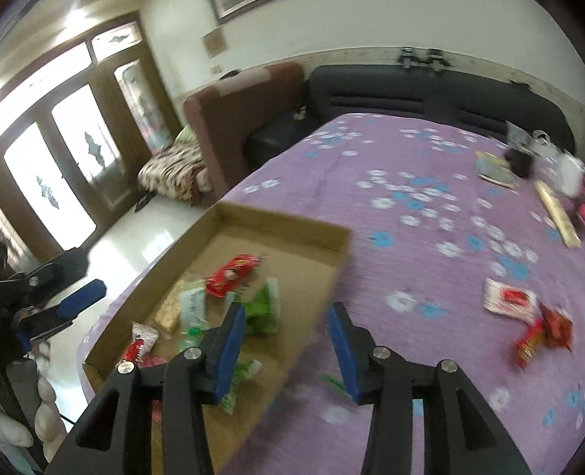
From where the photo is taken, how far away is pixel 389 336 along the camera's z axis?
0.609 ft

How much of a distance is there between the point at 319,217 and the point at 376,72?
1351 mm

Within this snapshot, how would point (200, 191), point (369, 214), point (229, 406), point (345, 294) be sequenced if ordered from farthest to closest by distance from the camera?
point (200, 191)
point (369, 214)
point (345, 294)
point (229, 406)

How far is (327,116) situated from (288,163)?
1.205m

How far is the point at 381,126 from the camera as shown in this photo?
20.19 inches

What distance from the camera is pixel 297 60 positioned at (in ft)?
4.904

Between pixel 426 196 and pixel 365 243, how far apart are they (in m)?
0.135

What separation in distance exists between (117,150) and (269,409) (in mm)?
3182

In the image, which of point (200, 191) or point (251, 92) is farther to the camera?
point (200, 191)

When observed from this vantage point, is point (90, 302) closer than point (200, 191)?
Yes

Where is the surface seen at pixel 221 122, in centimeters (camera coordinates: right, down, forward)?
(-39.7, -65.8, 117.1)

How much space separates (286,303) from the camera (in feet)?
0.757

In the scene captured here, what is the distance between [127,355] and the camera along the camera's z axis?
18.6cm

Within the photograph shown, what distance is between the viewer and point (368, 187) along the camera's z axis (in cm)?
34.1

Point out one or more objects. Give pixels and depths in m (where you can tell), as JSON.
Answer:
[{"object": "white-red packet", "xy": [509, 300]}, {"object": "red packet", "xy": [539, 335]}, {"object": "purple flowered tablecloth", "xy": [422, 180], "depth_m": 0.331}, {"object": "shallow cardboard box", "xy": [281, 222], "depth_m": 0.284}, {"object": "long yellow packet", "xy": [558, 214]}]

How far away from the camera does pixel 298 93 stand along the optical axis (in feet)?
5.020

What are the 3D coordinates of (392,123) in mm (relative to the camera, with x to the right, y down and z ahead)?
(263, -302, 520)

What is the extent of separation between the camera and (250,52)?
1619 mm
